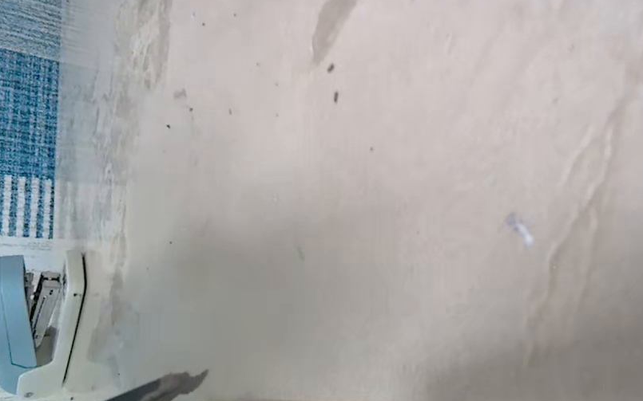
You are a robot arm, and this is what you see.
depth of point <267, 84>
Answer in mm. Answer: About 191 millimetres
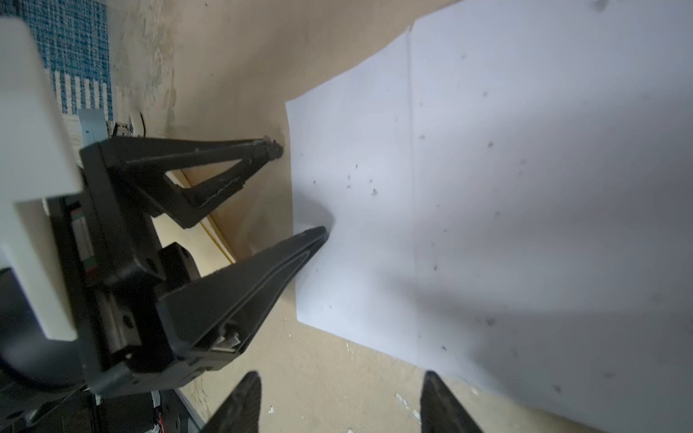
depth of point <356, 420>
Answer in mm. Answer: About 152 millimetres
